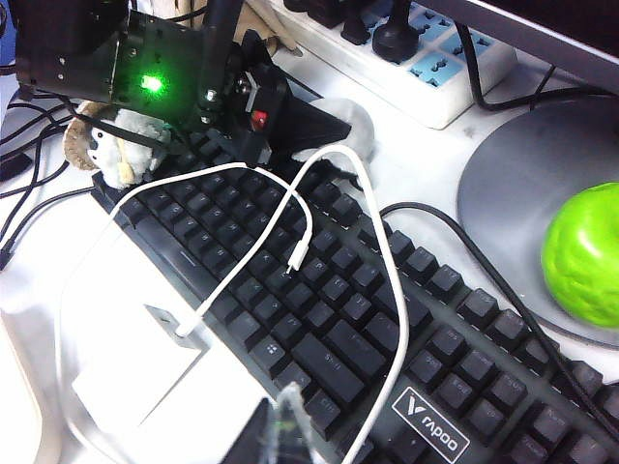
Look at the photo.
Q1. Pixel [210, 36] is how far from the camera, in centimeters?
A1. Approximately 24.7 cm.

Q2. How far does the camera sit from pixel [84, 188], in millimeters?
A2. Roughly 398 mm from the viewpoint.

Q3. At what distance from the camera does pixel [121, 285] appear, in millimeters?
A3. 348 mm from the camera.

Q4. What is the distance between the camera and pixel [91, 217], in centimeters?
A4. Estimated at 38.9 cm.

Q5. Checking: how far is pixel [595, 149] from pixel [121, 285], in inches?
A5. Just about 14.7 in.

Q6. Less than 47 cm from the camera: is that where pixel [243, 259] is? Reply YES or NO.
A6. YES

